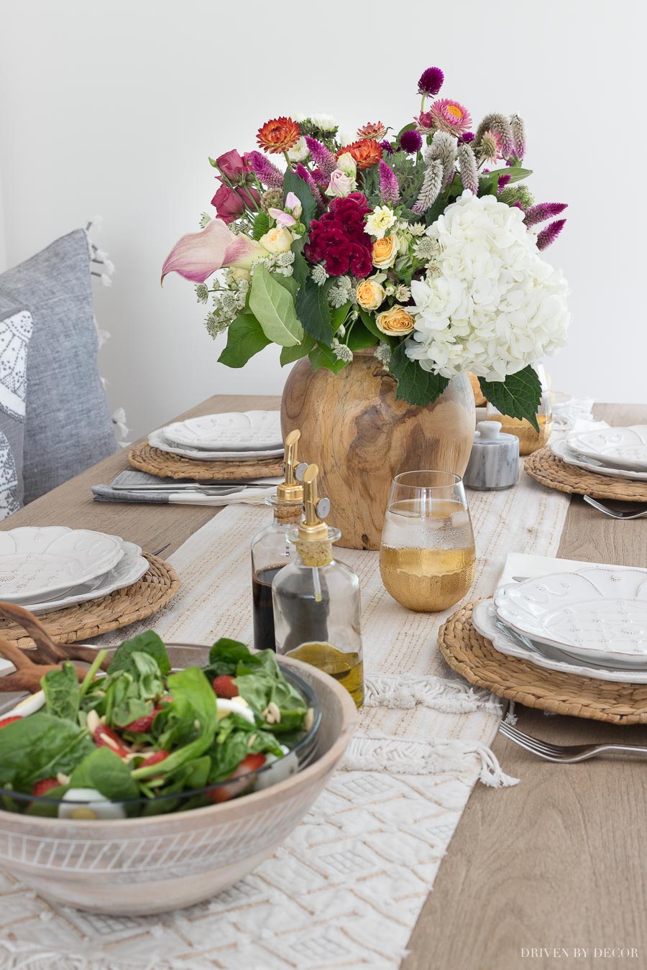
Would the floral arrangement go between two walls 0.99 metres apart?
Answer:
yep
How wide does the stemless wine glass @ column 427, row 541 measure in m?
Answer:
approx. 0.10 metres
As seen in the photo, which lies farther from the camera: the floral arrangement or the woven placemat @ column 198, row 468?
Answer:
the woven placemat
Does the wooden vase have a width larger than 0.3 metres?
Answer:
nope
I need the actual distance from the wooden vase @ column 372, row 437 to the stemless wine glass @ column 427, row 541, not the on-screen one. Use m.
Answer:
approx. 0.19 metres
